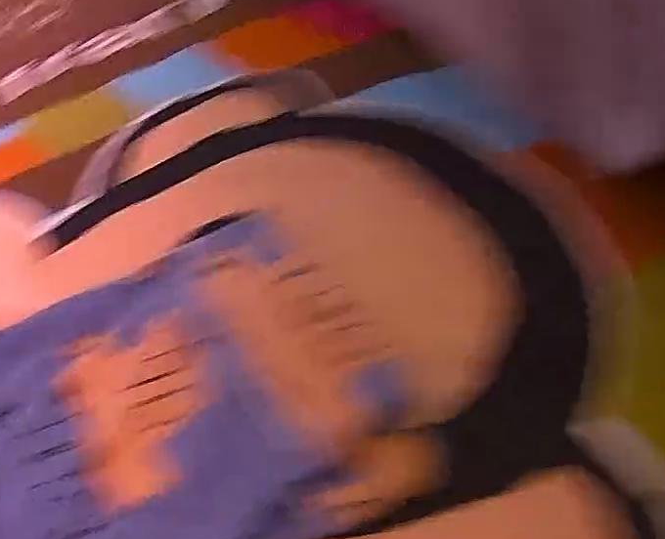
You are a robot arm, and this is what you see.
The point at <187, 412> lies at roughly 21 cm from the camera.
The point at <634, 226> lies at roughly 24 cm from the camera.
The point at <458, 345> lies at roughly 22 cm from the camera.
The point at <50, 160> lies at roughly 38 cm from the camera.
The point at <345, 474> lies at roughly 18 cm from the camera.
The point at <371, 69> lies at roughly 37 cm from the camera.
